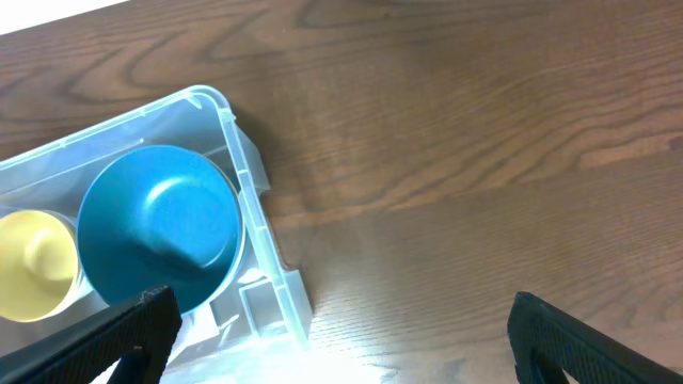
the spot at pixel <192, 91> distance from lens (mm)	299
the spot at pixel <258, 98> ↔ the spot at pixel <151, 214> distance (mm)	188
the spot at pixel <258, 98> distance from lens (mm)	436
